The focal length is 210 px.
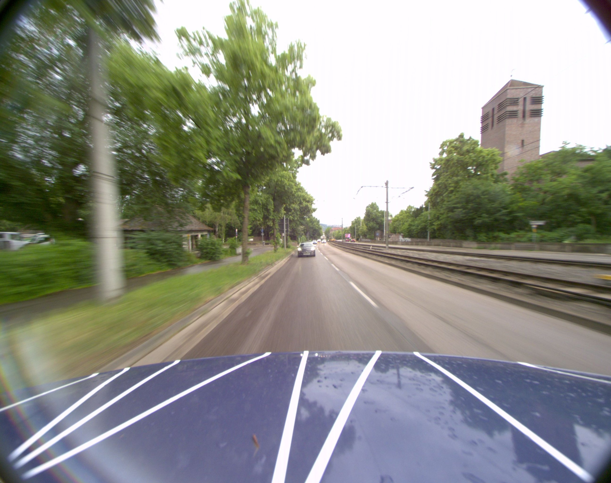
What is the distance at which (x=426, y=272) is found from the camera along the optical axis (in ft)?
32.1

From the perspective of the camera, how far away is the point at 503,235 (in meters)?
26.2

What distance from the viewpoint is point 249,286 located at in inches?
289

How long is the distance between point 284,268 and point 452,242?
27.9 meters

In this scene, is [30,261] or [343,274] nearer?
[30,261]

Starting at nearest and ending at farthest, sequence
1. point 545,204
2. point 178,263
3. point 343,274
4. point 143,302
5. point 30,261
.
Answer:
point 143,302
point 30,261
point 343,274
point 178,263
point 545,204

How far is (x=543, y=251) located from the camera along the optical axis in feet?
63.4

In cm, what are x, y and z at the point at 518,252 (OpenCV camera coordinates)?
(2068, 89, 2091)

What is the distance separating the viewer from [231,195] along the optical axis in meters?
13.7

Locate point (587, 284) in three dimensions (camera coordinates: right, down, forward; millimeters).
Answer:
(8936, 1288, 6836)

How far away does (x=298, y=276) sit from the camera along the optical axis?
10244 millimetres

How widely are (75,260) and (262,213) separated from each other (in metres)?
13.7

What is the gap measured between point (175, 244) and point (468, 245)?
3213 cm

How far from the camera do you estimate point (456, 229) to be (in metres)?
30.8

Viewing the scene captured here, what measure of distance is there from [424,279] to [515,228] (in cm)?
3039

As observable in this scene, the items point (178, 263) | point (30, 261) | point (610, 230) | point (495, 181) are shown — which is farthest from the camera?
point (495, 181)

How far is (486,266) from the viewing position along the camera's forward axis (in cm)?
1099

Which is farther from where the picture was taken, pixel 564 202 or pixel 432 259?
pixel 564 202

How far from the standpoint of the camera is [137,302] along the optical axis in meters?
4.93

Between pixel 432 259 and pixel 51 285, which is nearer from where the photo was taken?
pixel 51 285

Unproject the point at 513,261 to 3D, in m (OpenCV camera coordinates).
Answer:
(11.79, 1.01, 12.22)

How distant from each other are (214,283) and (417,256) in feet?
51.6

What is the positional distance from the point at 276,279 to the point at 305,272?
2.42 metres
